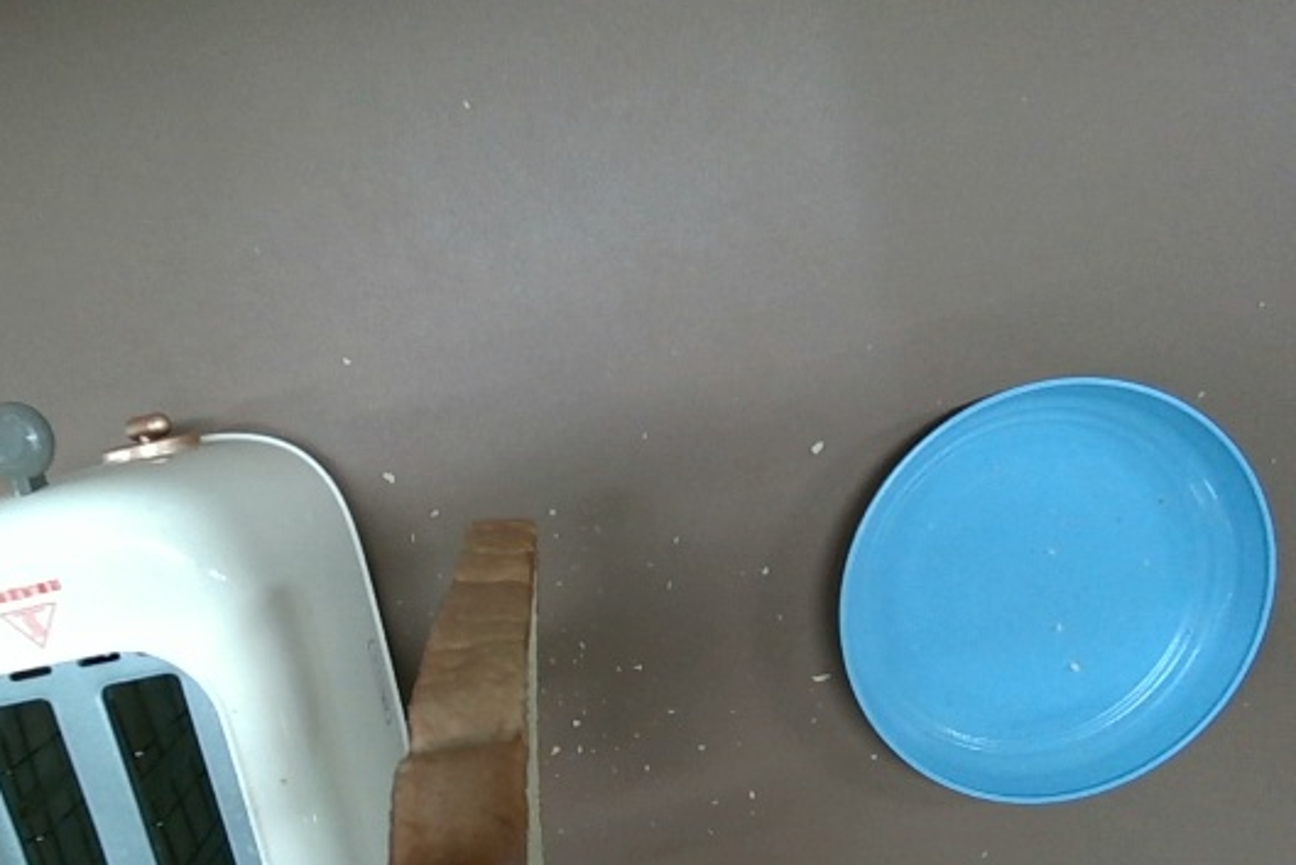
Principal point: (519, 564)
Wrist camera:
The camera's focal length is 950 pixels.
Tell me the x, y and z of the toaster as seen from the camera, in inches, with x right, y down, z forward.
(-4.6, 1.4, 11.3)
